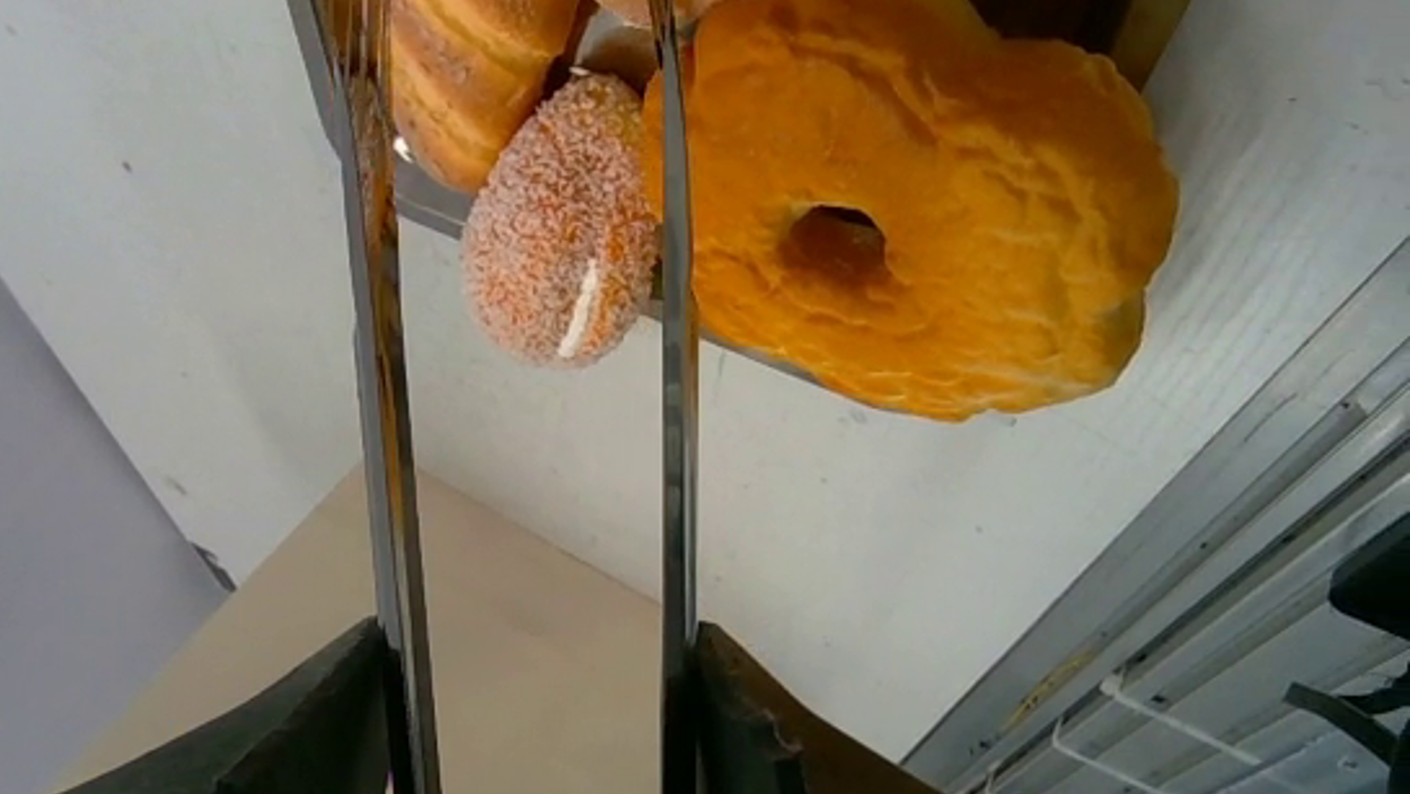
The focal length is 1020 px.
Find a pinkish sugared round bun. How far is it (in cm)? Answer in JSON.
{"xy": [562, 228], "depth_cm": 30.3}
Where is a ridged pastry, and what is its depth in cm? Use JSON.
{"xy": [1010, 177], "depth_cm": 20.5}
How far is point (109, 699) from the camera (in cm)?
108.3
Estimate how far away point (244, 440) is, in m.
0.735
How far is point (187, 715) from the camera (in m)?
0.516
